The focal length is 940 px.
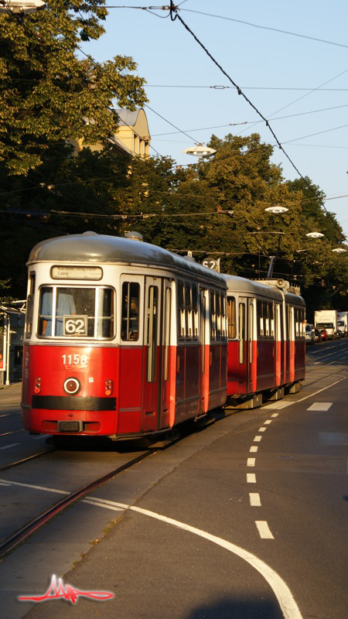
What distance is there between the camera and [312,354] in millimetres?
67125

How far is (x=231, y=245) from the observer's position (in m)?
56.9

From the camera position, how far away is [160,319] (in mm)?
14250

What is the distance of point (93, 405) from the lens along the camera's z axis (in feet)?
42.2

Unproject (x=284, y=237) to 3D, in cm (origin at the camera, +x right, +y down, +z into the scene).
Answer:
(717, -465, 6128)

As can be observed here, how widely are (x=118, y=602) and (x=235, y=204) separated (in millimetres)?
58097

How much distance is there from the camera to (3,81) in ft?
90.4

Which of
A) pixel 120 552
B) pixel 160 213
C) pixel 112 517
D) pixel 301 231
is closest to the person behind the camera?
pixel 120 552

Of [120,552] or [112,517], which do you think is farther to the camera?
[112,517]

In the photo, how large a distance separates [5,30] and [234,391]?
12108 mm

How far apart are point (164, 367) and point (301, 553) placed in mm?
6903

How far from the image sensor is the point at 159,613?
5.84 m

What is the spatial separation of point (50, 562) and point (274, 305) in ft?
64.1

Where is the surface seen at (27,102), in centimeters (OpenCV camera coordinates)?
(-439, -619, 2819)

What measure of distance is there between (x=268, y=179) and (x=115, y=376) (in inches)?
2488

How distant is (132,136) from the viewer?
73.8 metres

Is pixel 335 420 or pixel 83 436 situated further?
pixel 335 420

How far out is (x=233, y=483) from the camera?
11.5 metres

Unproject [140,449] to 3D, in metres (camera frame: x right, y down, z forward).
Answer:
(-0.53, 2.21, 14.93)

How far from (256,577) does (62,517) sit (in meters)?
2.90

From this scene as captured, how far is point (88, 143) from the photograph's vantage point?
28.0 m

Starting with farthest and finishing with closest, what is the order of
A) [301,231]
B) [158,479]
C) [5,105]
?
[301,231], [5,105], [158,479]

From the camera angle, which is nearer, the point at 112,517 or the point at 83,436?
the point at 112,517
